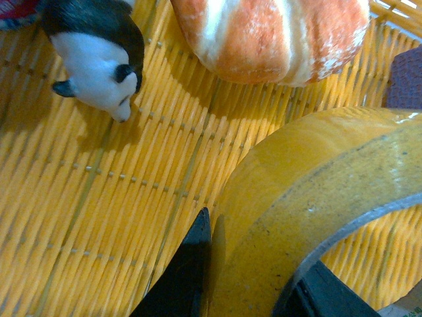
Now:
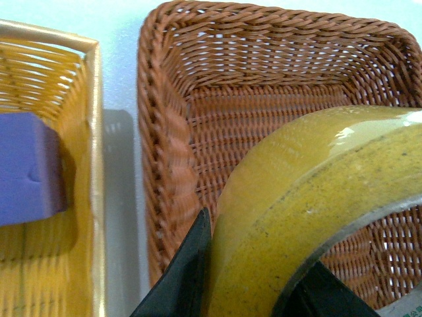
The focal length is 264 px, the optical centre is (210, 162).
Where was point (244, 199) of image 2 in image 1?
moved
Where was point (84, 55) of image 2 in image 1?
out of view
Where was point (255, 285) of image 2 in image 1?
moved
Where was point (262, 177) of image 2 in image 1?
moved
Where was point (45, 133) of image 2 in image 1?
out of view
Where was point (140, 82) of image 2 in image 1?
out of view
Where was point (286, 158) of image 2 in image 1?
moved
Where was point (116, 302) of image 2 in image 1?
out of view
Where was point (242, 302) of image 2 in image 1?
moved
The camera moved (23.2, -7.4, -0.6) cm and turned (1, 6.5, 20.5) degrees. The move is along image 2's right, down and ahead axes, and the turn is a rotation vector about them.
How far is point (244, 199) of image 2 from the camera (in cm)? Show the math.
Match in image 1: it moved, so can't triangulate
Depth: about 7.1 cm
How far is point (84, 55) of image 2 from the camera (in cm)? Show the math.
Match in image 1: out of view, so can't triangulate
Depth: about 16.7 cm
